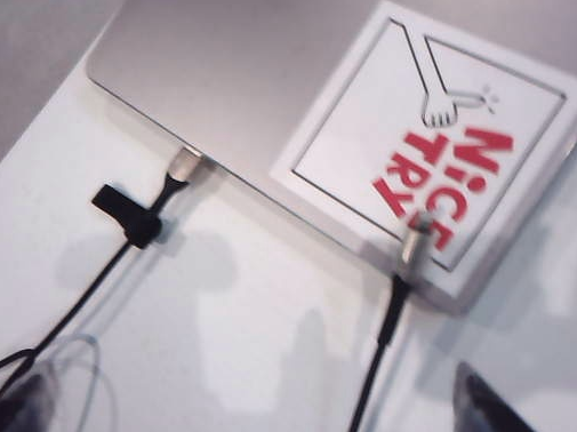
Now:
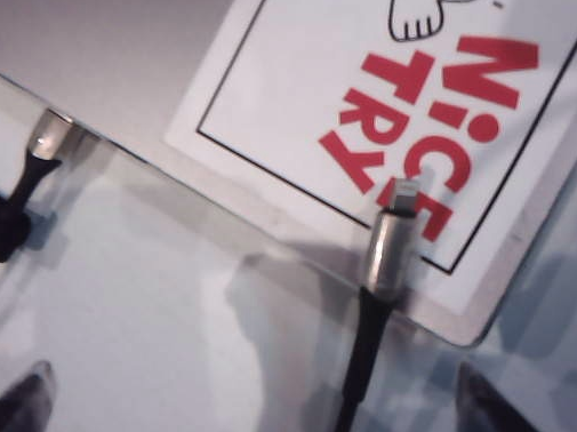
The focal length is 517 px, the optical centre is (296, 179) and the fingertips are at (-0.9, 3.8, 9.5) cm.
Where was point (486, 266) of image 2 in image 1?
[473, 269]
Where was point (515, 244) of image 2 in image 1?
[492, 257]
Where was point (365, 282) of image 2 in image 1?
[396, 271]
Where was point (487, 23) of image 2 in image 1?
[483, 121]
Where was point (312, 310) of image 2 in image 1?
[357, 293]
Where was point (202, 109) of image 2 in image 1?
[297, 157]
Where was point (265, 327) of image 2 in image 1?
[323, 299]
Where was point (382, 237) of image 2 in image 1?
[409, 246]
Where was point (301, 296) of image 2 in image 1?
[350, 281]
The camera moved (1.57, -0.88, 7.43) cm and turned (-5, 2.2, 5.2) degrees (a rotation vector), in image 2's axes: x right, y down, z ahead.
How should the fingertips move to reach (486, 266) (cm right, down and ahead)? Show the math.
Same point in image 1: (473, 269)
Lens distortion: small
Without the rotation = (473, 269) rotated by (5, -2.2, -5.2) degrees = (455, 207)
Shift in y = 207 - 266 = -59 px
Pixels from centre = 207 - 179 = 28 px
Depth = (focal length × move down - pixels from centre × move ahead) / shift = (517 × (-0.88) - 28 × 7.43) / (-59) = (-454.96 - 208.04) / (-59) = -663 / (-59) = 11.2 cm
Right of the camera = (x - centre x) × depth / focal length = (486 - 296) × 11.2 / 517 = 4.1 cm
Down from the camera = (y - centre y) × depth / focal length = (266 - 179) × 11.2 / 517 = 1.9 cm
Offset = (right, down, depth) - fingertips = (4.1, 1.9, 11.2) - (-0.9, 3.8, 9.5) = (5.0, -1.9, 1.7) cm
Is that point where the fingertips would close? no
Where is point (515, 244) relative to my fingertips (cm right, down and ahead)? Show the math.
Same point in image 1: (492, 257)
Lens distortion: small
Without the rotation = (492, 257) rotated by (5, -2.2, -5.2) degrees = (472, 194)
Shift in y = 194 - 244 = -50 px
Pixels from centre = 194 - 179 = 15 px
Depth = (focal length × move down - pixels from centre × move ahead) / shift = (517 × (-0.88) - 15 × 7.43) / (-50) = (-454.96 - 111.45) / (-50) = -566.41 / (-50) = 11.3 cm
Right of the camera = (x - centre x) × depth / focal length = (515 - 296) × 11.3 / 517 = 4.8 cm
Down from the camera = (y - centre y) × depth / focal length = (244 - 179) × 11.3 / 517 = 1.4 cm
Offset = (right, down, depth) - fingertips = (4.8, 1.4, 11.3) - (-0.9, 3.8, 9.5) = (5.7, -2.4, 1.8) cm
Is that point where the fingertips would close? no
